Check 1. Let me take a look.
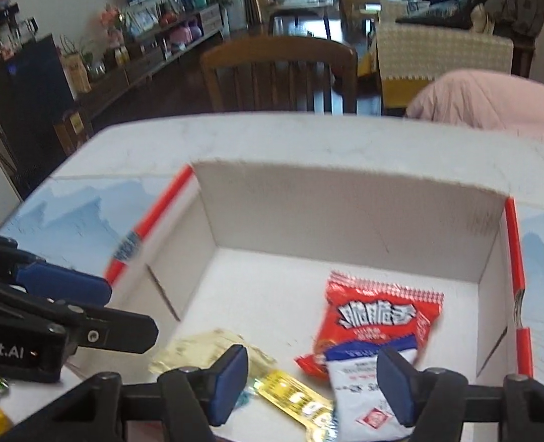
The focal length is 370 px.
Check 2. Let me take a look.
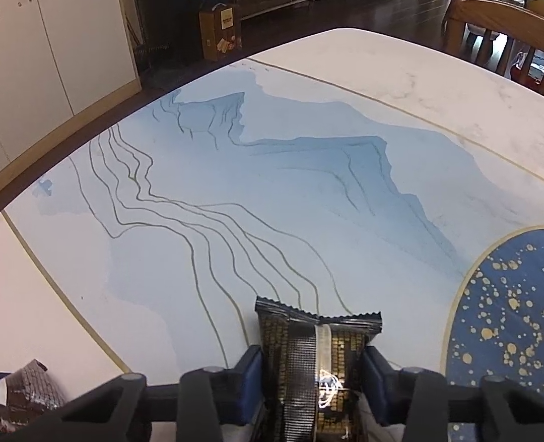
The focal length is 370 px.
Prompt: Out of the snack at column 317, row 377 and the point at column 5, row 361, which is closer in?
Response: Between the snack at column 317, row 377 and the point at column 5, row 361, the one closer to the camera is the snack at column 317, row 377.

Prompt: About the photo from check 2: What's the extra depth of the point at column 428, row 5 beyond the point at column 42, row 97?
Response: Along the optical axis, the point at column 428, row 5 lies beyond the point at column 42, row 97 by 174.3 cm.

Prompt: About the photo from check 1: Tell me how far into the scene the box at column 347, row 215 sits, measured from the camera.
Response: From where the picture was taken, the box at column 347, row 215 is about 32.1 cm away.

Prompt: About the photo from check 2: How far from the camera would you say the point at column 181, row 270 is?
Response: Measured from the camera, the point at column 181, row 270 is 20.6 cm away.

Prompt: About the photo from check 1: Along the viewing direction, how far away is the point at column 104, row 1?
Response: The image puts the point at column 104, row 1 at a depth of 272.2 cm.

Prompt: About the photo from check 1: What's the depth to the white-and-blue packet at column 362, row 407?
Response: Along the camera's viewing axis, the white-and-blue packet at column 362, row 407 is 21.7 cm out.

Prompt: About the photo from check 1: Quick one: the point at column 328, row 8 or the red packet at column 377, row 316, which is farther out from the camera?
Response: Between the red packet at column 377, row 316 and the point at column 328, row 8, the more distant from the lens is the point at column 328, row 8.

